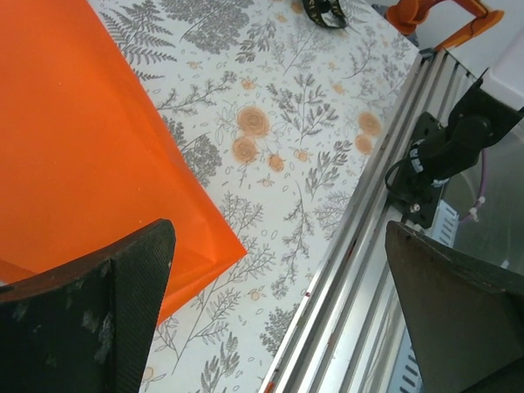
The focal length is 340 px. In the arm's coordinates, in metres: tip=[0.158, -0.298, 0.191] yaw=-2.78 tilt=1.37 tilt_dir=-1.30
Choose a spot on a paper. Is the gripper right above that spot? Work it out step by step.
Paper: at (88, 148)
Spot straight below the gripper: (199, 289)
Error right in the image ~ -0.103 m
Error up in the image ~ 0.091 m
Image right, in the arm's axes = (cos(yaw), sin(yaw)) = (cos(-2.78), sin(-2.78)) = (-0.935, -0.354)
Image up, in the arm's axes = (-sin(yaw), cos(yaw)) = (0.354, -0.935)
Move = error right * image right + error up * image up = -0.103 * (-0.935, -0.354) + 0.091 * (0.354, -0.935) = (0.129, -0.049) m
New position = tip + move = (0.158, -0.298) + (0.129, -0.049) = (0.287, -0.347) m
Length of the move = sqrt(0.129**2 + (-0.049)**2) = 0.138 m
Lined up (within 0.02 m)? 0.138 >= 0.02, so no
